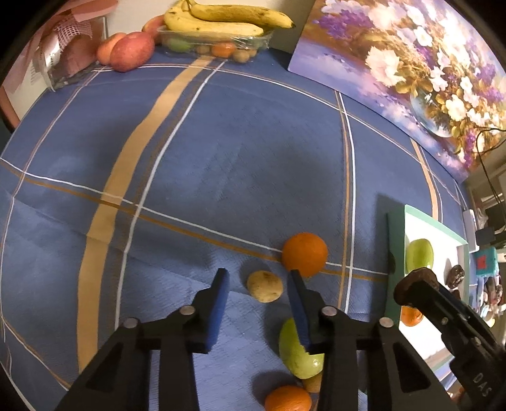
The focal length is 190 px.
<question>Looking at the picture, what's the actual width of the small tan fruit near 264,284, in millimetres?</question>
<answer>27</answer>
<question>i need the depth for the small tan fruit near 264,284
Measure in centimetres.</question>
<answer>13.3</answer>
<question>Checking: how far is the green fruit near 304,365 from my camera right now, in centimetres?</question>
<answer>10.7</answer>
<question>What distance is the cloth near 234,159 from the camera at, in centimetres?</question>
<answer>17.3</answer>
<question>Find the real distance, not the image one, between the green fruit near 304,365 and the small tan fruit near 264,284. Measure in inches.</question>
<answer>2.7</answer>
